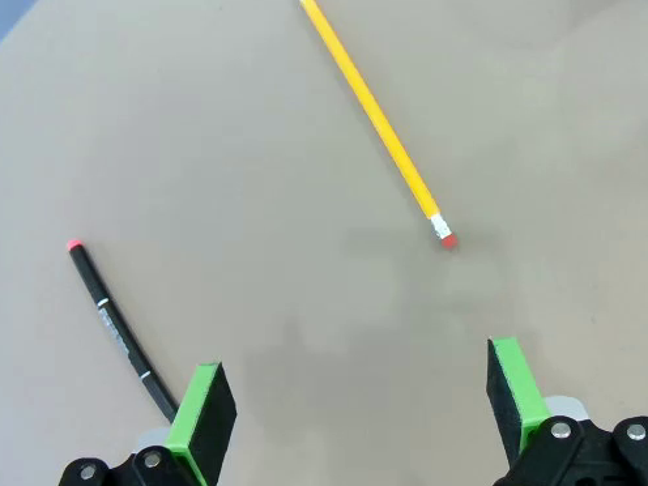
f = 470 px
- What is the distance between the pencil seen at (x=374, y=116) and the black pen seen at (x=119, y=329), measured point to point?
- About 19.7 centimeters
- How far is the black pen seen at (x=119, y=329) from where the picture was taken?
- About 27.2 centimeters
- Now find how far pixel (x=187, y=191) is from pixel (x=33, y=139).
- About 15.4 centimeters
- How much distance separates the camera from the pencil seen at (x=374, y=116)?
- About 25.0 centimeters
- Depth comparison between pixel (x=33, y=139) and pixel (x=260, y=237): which is farther?
- Pixel (x=33, y=139)
